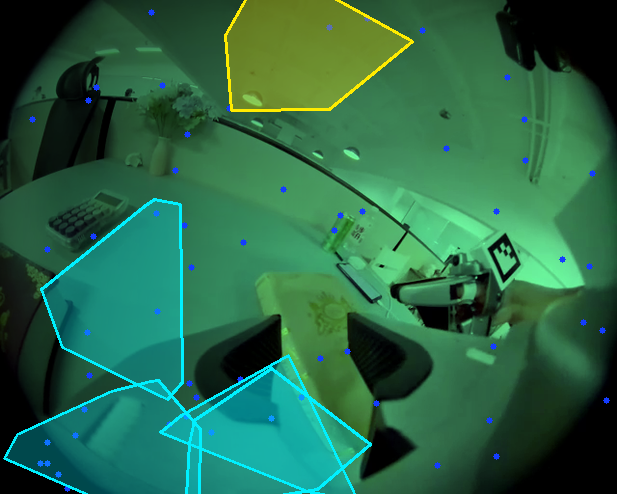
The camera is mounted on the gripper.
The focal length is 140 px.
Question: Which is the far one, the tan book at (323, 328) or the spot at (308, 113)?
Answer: spot at (308, 113)

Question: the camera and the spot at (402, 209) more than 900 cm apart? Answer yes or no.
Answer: No.

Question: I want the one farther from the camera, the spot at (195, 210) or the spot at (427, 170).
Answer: spot at (427, 170)

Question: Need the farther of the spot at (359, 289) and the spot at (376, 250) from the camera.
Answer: spot at (376, 250)

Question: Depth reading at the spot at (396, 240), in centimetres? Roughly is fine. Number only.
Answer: 102

